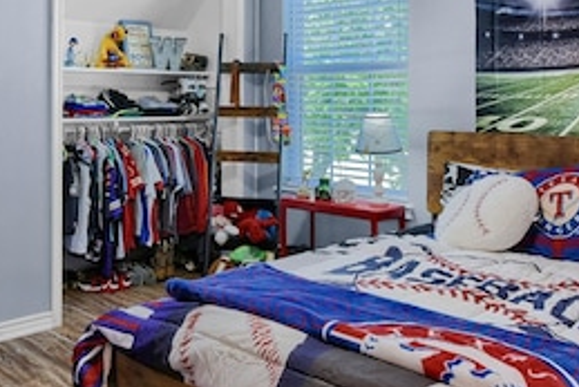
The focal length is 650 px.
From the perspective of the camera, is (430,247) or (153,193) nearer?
(430,247)

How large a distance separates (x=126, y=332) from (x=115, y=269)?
232 centimetres

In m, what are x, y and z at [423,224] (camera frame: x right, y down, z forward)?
(0.67, 0.14, 3.57)

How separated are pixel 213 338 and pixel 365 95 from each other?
97.1 inches

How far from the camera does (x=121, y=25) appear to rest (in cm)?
452

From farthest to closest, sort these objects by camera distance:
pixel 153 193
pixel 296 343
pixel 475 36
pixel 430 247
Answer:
pixel 153 193, pixel 475 36, pixel 430 247, pixel 296 343

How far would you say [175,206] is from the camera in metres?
4.40

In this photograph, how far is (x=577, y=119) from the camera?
3.24m

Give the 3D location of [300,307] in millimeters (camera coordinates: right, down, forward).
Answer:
(19, 313, 1939)

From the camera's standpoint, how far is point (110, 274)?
413 cm

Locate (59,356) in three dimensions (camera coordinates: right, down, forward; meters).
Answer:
(-1.12, 0.78, 3.15)

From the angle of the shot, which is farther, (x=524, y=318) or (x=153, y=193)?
(x=153, y=193)

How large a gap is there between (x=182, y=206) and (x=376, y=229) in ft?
4.60

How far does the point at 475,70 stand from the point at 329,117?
1.04 metres

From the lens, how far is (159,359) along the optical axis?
199 cm

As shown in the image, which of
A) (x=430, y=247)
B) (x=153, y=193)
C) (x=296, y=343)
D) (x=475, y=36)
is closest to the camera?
(x=296, y=343)

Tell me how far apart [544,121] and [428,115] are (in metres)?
0.61

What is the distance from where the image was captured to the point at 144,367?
2.10 metres

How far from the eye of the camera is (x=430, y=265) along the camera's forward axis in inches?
103

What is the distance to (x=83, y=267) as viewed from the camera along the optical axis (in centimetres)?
440

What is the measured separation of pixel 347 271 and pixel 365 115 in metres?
1.70

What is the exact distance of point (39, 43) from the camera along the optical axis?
3219 millimetres

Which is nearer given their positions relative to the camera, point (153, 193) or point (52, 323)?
point (52, 323)
